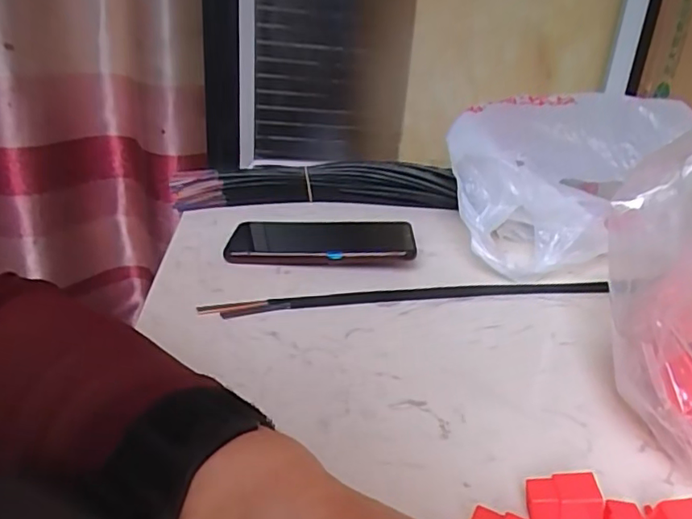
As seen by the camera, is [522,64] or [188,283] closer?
[188,283]

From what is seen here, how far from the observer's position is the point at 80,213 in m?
0.89

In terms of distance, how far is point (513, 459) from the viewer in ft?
0.91

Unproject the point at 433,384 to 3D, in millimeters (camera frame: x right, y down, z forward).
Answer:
(52, 74, 326)

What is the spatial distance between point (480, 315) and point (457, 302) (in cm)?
2.3

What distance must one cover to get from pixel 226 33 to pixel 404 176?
0.23m

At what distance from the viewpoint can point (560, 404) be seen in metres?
0.32

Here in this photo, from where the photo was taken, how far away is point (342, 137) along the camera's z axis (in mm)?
661

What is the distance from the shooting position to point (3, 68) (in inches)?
27.62

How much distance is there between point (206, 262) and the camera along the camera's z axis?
0.46m

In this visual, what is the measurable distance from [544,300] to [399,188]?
219 millimetres

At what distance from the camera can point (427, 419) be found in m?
0.30

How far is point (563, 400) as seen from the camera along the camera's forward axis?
0.33 metres

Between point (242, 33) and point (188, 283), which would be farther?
point (242, 33)

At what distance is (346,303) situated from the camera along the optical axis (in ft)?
1.35

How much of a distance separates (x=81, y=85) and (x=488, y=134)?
577 mm

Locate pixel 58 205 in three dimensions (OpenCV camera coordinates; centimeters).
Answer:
(-44.7, -8.3, 87.8)

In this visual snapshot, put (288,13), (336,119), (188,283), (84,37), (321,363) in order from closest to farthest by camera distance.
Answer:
(321,363)
(188,283)
(288,13)
(336,119)
(84,37)

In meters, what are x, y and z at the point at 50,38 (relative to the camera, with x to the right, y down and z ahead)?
(-0.384, -0.288, 0.734)

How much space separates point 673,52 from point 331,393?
0.64 meters

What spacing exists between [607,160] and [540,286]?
15.5cm

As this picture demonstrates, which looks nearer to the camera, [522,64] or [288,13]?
[288,13]

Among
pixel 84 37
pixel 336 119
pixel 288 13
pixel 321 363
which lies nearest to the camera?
pixel 321 363
